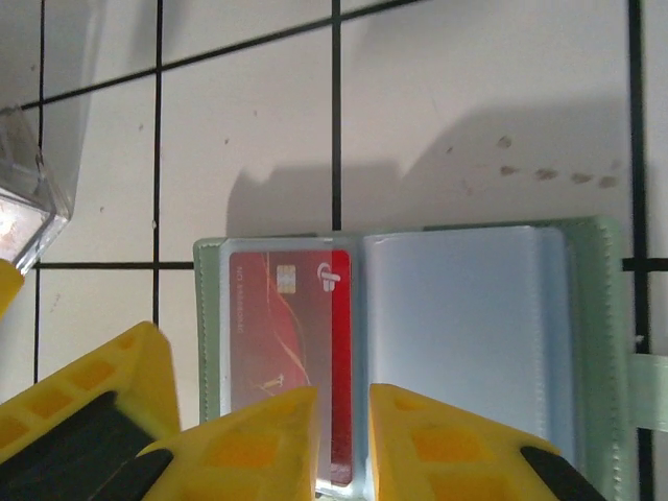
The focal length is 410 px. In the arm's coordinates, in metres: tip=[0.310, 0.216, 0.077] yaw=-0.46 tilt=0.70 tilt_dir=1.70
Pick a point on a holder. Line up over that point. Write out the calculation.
Holder: pixel (471, 335)
Spot straight below the gripper: (415, 363)
Gap right in the picture ≈ 0.021 m
Gap up in the picture ≈ 0.010 m
Picture right, in the arm's axes = (cos(yaw), sin(yaw)) = (cos(-0.46), sin(-0.46)) = (0.896, -0.444)
Picture up, in the arm's axes = (-sin(yaw), cos(yaw)) = (0.444, 0.896)
Move = gap right × picture right + gap up × picture up = 0.021 × (0.896, -0.444) + 0.010 × (0.444, 0.896) = (0.023, 0.000) m
Target = tip + move = (0.310, 0.216) + (0.023, 0.000) = (0.333, 0.216) m
Length of the move = √(0.023² + 0.000²) = 0.023 m
Lined up before moving (within 0.02 m)? 0.023 ≥ 0.02, so no
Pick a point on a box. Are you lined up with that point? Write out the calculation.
Box: pixel (26, 188)
Spot straight below the gripper: (415, 363)
Gap right in the picture ≈ -0.211 m
Gap up in the picture ≈ 0.088 m
Picture right, in the arm's axes = (cos(yaw), sin(yaw)) = (cos(-0.46), sin(-0.46)) = (0.896, -0.444)
Picture up, in the arm's axes = (-sin(yaw), cos(yaw)) = (0.444, 0.896)
Move = gap right × picture right + gap up × picture up = -0.211 × (0.896, -0.444) + 0.088 × (0.444, 0.896) = (-0.150, 0.173) m
Target = tip + move = (0.310, 0.216) + (-0.150, 0.173) = (0.160, 0.389) m
Length of the move = √((-0.150)² + 0.173²) = 0.229 m
Lined up (within 0.02 m)? 0.229 ≥ 0.02, so no
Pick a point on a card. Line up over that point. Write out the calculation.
Card: pixel (282, 324)
Spot straight below the gripper: (415, 363)
Gap right in the picture ≈ -0.049 m
Gap up in the picture ≈ 0.015 m
Picture right, in the arm's axes = (cos(yaw), sin(yaw)) = (cos(-0.46), sin(-0.46)) = (0.896, -0.444)
Picture up, in the arm's axes = (-sin(yaw), cos(yaw)) = (0.444, 0.896)
Move = gap right × picture right + gap up × picture up = -0.049 × (0.896, -0.444) + 0.015 × (0.444, 0.896) = (-0.037, 0.035) m
Target = tip + move = (0.310, 0.216) + (-0.037, 0.035) = (0.273, 0.251) m
Length of the move = √((-0.037)² + 0.035²) = 0.051 m
Lined up before moving (within 0.02 m)? 0.051 ≥ 0.02, so no
